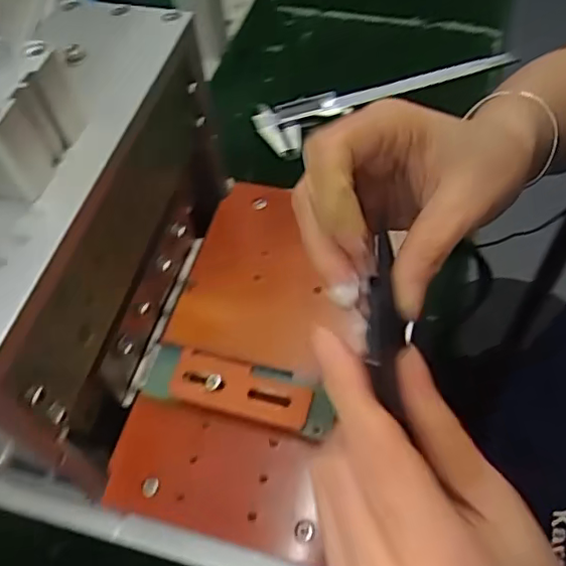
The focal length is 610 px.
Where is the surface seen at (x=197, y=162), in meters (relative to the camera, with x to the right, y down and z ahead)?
(-0.054, -0.077, 0.388)

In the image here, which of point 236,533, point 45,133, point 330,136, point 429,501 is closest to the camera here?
point 429,501

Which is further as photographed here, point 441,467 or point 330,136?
point 330,136

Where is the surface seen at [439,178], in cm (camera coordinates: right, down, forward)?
(6.3, -4.2, 24.6)

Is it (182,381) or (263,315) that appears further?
(263,315)

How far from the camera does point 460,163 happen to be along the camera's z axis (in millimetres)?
251

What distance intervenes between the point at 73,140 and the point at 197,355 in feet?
0.450

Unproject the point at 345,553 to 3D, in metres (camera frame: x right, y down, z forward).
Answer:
(0.019, 0.080, 0.179)

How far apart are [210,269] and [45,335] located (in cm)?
14.1

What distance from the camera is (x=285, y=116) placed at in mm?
615

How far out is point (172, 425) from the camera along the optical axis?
1.111 feet

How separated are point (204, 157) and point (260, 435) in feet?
0.586

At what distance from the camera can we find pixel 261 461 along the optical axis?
33.0 cm

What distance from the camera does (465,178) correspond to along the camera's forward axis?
9.78 inches

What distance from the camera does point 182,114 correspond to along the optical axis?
347 millimetres

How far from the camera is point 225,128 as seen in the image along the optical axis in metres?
0.628

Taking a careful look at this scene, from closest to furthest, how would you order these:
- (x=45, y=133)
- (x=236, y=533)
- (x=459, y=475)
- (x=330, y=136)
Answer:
(x=459, y=475), (x=330, y=136), (x=45, y=133), (x=236, y=533)

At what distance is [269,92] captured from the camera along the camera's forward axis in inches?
25.77

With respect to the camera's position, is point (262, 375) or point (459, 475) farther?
point (262, 375)

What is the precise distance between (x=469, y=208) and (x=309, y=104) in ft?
1.342

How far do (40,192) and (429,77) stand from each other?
0.491 m

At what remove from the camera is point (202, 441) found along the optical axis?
13.27 inches

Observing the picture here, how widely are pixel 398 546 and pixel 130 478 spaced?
19.4cm
